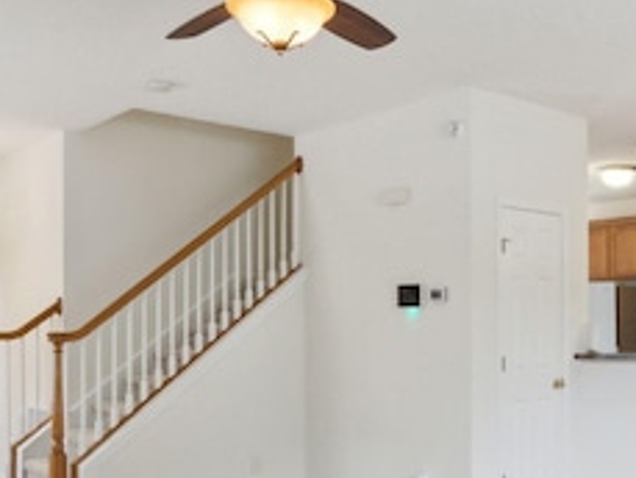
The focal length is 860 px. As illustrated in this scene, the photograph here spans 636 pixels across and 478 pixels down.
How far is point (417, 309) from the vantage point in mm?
5532

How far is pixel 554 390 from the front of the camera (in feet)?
18.6

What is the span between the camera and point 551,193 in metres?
5.76

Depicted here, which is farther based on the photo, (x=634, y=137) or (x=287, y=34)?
(x=634, y=137)

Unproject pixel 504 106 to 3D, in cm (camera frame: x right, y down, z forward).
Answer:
(120, -83, 550)

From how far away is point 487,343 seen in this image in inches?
207

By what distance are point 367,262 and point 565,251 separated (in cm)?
137

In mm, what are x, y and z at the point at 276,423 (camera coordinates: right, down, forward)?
(-288, 1360, 6295)

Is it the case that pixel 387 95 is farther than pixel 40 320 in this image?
No

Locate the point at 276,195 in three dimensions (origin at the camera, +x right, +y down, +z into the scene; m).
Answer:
(-0.30, -0.32, 6.94)

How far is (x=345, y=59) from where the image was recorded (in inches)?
192

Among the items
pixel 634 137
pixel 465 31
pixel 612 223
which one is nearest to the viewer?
pixel 465 31

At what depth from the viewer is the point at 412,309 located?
556 cm

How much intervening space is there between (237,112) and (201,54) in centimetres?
130

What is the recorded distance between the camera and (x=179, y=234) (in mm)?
7364

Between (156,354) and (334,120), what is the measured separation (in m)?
2.08

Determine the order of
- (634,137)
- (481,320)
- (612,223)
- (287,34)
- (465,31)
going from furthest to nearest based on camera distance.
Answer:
(612,223)
(634,137)
(481,320)
(465,31)
(287,34)

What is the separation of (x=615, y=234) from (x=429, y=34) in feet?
17.7

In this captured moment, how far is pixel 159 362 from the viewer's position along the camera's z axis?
595cm

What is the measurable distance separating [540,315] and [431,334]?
788 mm

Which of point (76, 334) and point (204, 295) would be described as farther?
point (204, 295)

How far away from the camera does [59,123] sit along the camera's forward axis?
21.7 feet

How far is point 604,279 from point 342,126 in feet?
13.9
